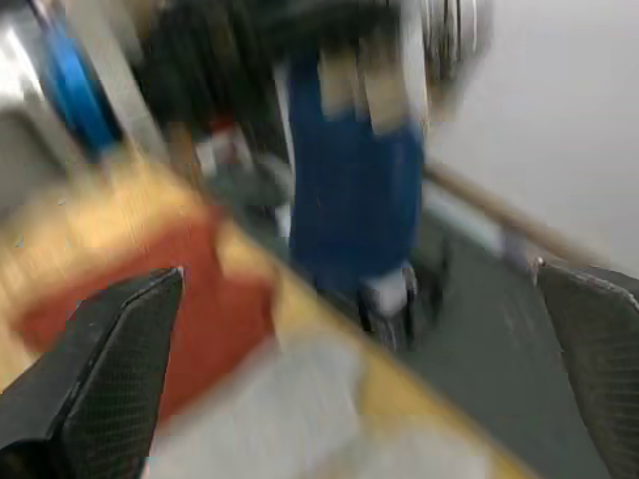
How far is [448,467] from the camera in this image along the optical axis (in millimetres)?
309

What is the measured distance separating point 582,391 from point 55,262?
19.17 inches

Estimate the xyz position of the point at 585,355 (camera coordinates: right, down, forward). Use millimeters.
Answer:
(45, 20, 87)

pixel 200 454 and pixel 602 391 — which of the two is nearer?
pixel 602 391

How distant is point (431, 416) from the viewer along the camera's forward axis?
0.336 meters

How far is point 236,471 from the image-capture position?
32.2 cm

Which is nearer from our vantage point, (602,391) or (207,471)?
(602,391)

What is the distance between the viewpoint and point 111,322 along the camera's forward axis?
73mm

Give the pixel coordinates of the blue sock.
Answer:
(351, 186)

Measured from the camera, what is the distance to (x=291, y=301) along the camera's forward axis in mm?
418

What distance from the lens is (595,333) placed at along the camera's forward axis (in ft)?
0.275

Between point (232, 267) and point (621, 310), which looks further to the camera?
point (232, 267)

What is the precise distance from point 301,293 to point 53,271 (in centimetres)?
23.5

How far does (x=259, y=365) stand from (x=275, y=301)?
0.059 metres

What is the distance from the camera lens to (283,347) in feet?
1.269

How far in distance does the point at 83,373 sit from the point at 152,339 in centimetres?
2.2

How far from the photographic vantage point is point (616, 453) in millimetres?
79

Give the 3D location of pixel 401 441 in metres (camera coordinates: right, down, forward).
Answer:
(0.051, 0.127, 0.326)
